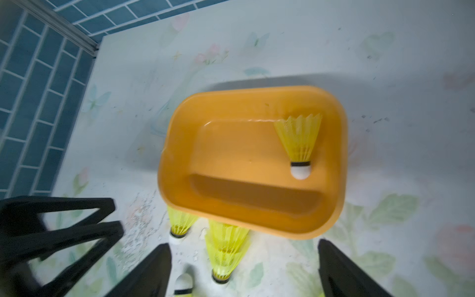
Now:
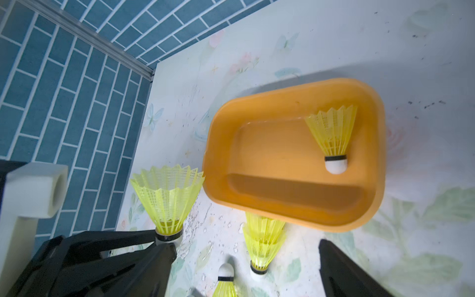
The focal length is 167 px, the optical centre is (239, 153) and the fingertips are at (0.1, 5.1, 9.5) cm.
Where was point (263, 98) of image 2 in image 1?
[232, 96]
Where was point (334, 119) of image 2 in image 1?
[302, 126]
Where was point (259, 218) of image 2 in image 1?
[223, 225]
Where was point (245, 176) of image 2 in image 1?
[208, 178]
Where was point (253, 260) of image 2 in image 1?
[215, 269]
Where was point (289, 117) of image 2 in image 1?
[258, 118]
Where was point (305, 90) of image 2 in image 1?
[275, 94]
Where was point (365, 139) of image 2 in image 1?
[328, 147]
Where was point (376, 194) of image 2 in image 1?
[338, 200]
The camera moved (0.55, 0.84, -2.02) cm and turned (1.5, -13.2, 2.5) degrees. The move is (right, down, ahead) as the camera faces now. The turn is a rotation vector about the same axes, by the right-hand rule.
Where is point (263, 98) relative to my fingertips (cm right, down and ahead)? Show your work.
Match in image 1: (232, 96)
Lens distortion: small
With the camera's turn undone = (232, 96) rotated by (-1.5, 13.2, -2.5) degrees = (268, 100)
Parallax in x = 268 - 263 = 5 px, too small to triangulate
Depth by eye ≈ 26.6 cm
Right of the camera ≈ 3.8 cm
Down from the camera ≈ -8.1 cm
Offset = (right, down, depth) - fingertips = (3.8, -8.1, 26.6) - (0.1, 5.1, 9.5) = (3.7, -13.2, 17.1) cm
Would the fingertips close on that exact spot? no
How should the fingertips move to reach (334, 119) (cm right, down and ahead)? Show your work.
Match in image 1: (302, 126)
Lens distortion: small
With the camera's turn undone = (302, 126) rotated by (-1.5, 13.2, -2.5) degrees = (349, 123)
Parallax in x = 349 - 334 = 15 px
Pixels from centre = 349 - 239 = 110 px
Depth = (focal length * move right - pixels from centre * move ahead) / parallax = (167 * 0.55 - 110 * (-2.02)) / 15 = (91.85 - (-222.2)) / 15 = 314.05 / 15 = 20.9 cm
Right of the camera ≈ 11.9 cm
Down from the camera ≈ -3.9 cm
Offset = (right, down, depth) - fingertips = (11.9, -3.9, 20.9) - (0.1, 5.1, 9.5) = (11.8, -9.0, 11.4) cm
Would the fingertips close on that exact spot? no
